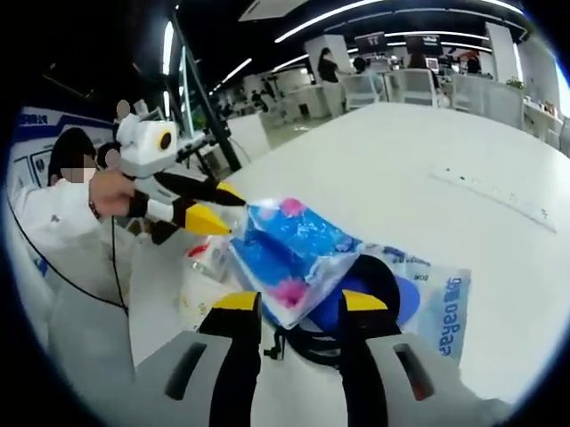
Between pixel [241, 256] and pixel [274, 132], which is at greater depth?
Pixel [274, 132].
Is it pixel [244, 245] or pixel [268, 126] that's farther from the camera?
Pixel [268, 126].
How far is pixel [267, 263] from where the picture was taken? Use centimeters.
17.7 cm.
